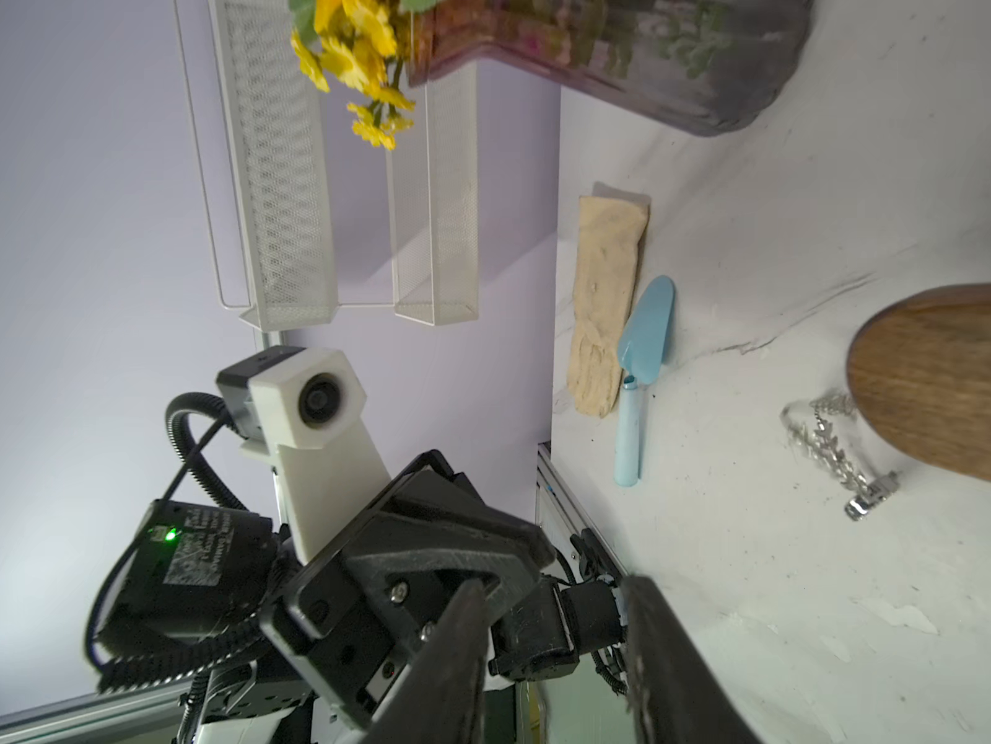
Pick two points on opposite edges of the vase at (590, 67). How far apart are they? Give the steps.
True size ≈ 21.6 cm
Edges: (409, 67), (795, 67)
Size in pixels = 795 - 409 = 386 px
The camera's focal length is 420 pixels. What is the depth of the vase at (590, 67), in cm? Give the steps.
Distance = focal length × true size / size in pixels = 420 × 21.6 / 386 = 23.5 cm
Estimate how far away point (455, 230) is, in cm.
47.5
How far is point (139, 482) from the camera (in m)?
0.56
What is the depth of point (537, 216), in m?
0.65
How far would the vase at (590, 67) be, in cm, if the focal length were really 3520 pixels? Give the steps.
Distance = focal length × true size / size in pixels = 3520 × 21.6 / 386 = 197.0 cm
